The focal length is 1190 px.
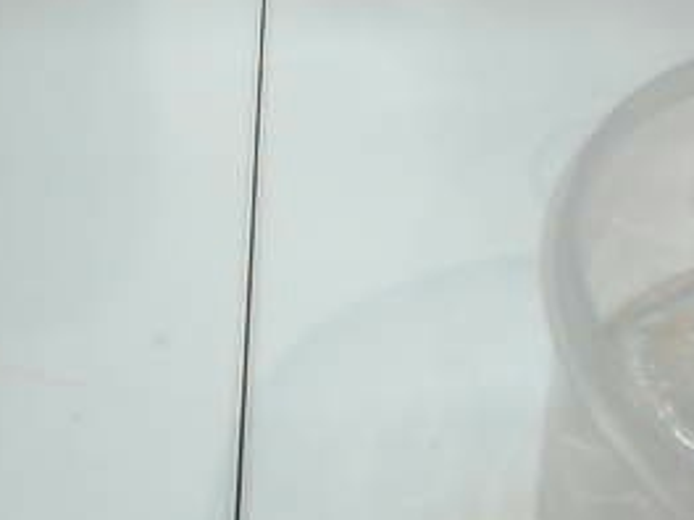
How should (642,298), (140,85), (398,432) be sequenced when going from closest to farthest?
(398,432) → (642,298) → (140,85)

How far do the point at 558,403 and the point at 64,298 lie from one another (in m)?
0.118

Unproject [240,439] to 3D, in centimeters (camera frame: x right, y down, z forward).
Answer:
(-2.2, 3.8, 25.5)

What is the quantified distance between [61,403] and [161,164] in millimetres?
86

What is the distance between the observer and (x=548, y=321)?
272 mm

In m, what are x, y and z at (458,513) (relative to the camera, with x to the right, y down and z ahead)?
(0.022, 0.051, 0.242)

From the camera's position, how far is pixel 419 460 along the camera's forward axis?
0.824ft

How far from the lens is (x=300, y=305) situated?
0.935 feet

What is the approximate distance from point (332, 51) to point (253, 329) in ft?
0.402

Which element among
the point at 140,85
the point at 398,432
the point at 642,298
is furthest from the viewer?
the point at 140,85

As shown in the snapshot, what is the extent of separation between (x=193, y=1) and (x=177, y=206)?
0.352 ft

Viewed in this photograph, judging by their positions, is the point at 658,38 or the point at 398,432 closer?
the point at 398,432

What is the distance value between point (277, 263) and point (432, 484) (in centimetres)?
7.5

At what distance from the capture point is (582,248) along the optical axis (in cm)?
29.6

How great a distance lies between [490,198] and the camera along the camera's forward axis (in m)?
0.317

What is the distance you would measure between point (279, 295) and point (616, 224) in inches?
3.55

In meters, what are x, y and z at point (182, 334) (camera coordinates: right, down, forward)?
(-0.038, 0.017, 0.278)

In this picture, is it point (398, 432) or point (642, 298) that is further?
point (642, 298)

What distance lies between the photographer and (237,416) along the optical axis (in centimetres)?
26.0

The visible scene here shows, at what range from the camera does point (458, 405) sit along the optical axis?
10.36 inches

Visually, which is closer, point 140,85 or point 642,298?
point 642,298

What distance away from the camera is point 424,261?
0.298 meters

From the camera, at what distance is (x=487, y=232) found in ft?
1.006
